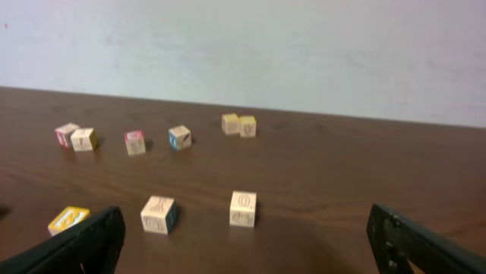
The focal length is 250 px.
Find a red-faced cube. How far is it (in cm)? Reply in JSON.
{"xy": [64, 130], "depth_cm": 43.0}
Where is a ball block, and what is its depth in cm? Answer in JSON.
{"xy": [159, 211], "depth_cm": 27.9}
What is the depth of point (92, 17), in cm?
56.5
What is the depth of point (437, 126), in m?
0.554
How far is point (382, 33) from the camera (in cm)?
48.9
